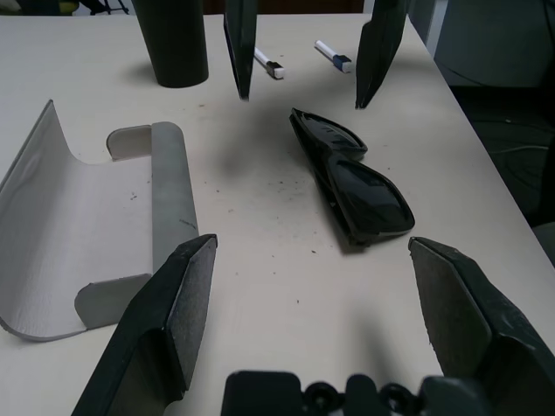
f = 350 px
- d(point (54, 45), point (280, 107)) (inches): 18
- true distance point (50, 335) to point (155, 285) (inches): 4
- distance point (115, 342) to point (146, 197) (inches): 7
